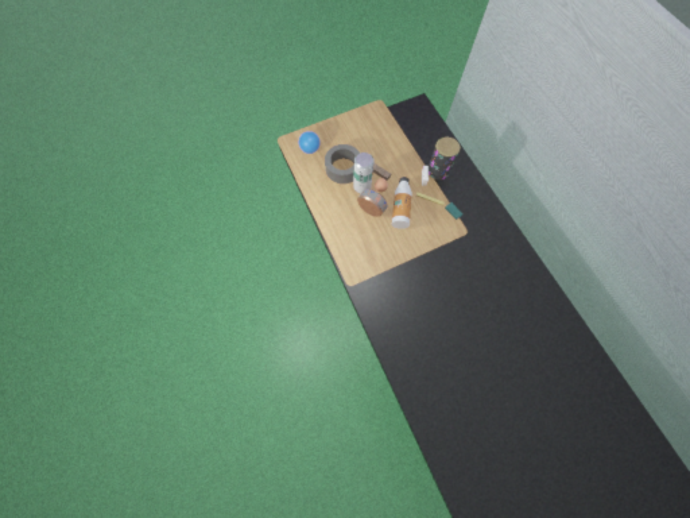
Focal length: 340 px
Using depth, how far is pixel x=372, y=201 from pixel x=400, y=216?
Around 9 cm
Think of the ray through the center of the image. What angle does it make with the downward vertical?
Around 21 deg
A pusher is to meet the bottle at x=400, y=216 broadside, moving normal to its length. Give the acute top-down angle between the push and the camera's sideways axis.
Around 9 deg
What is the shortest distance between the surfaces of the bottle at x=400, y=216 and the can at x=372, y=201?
Around 2 cm
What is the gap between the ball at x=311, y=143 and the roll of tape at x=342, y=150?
Around 4 cm
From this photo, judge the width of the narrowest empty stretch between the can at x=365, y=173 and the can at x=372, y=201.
Around 2 cm
